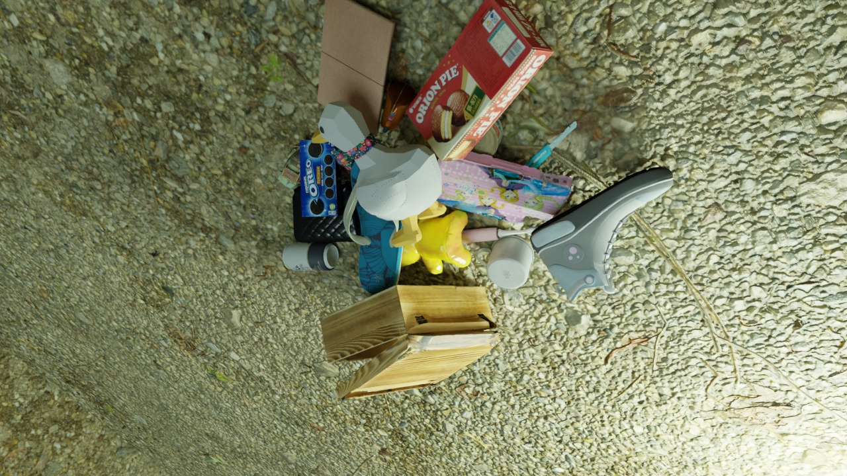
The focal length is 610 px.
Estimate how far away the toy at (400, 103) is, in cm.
102.9
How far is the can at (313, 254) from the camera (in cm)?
135.8
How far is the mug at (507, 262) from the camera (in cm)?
118.0
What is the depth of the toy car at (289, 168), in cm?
122.4
